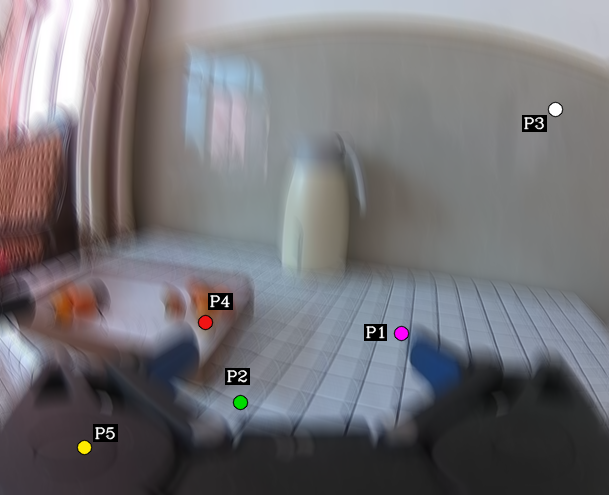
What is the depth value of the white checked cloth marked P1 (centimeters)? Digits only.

46.5

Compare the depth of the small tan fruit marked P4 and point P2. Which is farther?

small tan fruit marked P4

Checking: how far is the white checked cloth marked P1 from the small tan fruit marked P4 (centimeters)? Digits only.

28.3

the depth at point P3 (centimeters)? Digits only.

51.2

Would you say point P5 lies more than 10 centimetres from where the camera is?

Nope

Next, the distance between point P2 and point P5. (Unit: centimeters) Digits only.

29.4

